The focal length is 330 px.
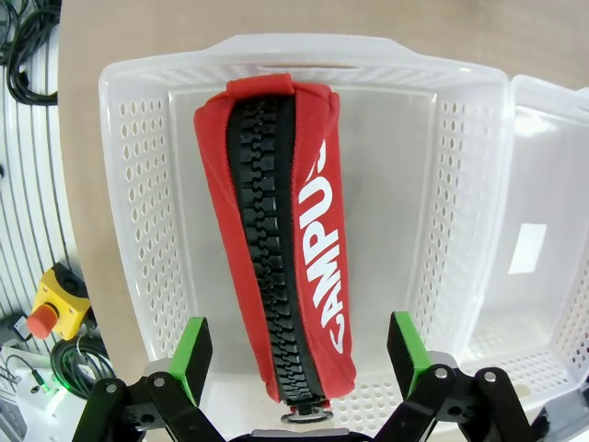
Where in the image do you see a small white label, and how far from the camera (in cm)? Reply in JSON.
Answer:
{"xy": [527, 249], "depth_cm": 25.9}

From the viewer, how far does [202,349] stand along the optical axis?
0.399 feet

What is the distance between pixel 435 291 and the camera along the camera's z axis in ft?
0.770

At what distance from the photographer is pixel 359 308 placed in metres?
0.273

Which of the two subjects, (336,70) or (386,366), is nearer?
(336,70)

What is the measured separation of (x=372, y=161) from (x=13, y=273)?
1.826 ft

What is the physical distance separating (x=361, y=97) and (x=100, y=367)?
0.540 metres

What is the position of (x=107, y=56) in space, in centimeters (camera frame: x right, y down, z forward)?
(-13.8, -12.4, 19.5)

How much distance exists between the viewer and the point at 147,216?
0.626ft

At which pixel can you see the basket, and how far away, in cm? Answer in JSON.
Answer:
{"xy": [138, 185], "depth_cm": 17.7}

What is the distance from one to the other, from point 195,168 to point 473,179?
185 millimetres

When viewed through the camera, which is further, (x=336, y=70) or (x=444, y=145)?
(x=444, y=145)

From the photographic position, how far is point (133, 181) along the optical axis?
0.564 ft

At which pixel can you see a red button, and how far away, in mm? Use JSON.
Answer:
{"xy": [45, 308], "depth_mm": 345}

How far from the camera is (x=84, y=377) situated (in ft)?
1.504

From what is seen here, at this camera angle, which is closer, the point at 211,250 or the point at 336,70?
the point at 336,70

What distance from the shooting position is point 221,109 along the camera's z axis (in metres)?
0.142

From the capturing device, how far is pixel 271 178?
13.0 centimetres

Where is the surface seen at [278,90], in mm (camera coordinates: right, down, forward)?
(-8, -60, 141)

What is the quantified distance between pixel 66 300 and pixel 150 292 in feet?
0.914
